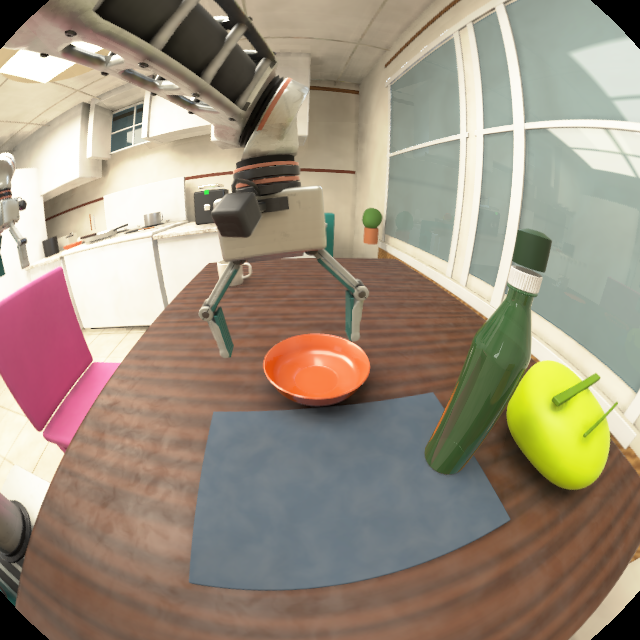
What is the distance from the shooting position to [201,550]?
17.7cm

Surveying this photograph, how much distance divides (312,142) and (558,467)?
317.5 cm

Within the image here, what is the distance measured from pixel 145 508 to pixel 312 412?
301mm

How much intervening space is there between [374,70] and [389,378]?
2.890 metres

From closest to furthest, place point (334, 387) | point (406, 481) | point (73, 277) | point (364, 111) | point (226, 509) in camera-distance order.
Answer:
point (226, 509) → point (406, 481) → point (334, 387) → point (73, 277) → point (364, 111)

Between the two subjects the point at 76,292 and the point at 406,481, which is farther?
the point at 76,292

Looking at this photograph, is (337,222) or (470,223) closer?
(470,223)

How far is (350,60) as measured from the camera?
5.022 ft

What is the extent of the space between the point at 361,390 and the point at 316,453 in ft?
0.531

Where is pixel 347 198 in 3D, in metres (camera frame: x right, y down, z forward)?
(0.329, -1.455, 2.776)

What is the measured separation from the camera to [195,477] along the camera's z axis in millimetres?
271

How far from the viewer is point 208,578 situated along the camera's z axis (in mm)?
148

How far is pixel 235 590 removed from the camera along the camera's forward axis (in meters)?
0.144

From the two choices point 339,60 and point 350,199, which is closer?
point 339,60

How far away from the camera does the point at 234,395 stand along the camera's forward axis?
0.425 metres

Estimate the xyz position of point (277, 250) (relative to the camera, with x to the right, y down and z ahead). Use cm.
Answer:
(-3.8, -6.2, 21.9)

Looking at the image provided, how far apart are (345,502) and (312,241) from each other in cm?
30.0

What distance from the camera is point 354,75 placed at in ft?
6.084

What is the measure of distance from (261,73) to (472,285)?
1.208 meters

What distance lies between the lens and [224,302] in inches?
31.10

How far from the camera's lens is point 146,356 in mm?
505

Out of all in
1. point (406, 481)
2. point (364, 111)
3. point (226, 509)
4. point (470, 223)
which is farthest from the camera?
point (364, 111)

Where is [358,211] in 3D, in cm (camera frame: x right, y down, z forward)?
(44.9, -126.6, 274.0)
